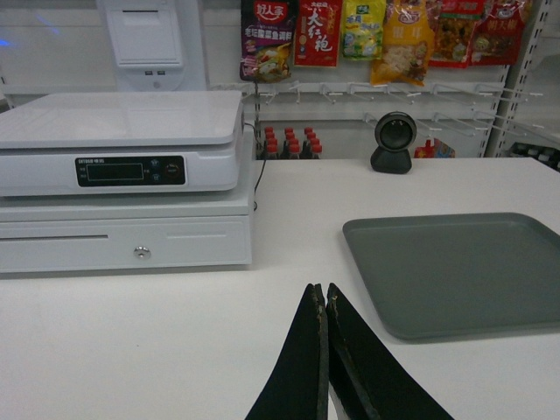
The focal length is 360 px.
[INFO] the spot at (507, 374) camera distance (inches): 14.2
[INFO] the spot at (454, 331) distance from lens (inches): 15.7
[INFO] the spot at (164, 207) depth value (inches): 17.5
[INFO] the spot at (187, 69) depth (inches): 27.4
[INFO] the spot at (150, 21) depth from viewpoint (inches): 24.5
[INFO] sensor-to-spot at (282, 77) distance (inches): 44.6
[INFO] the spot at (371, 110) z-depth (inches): 49.3
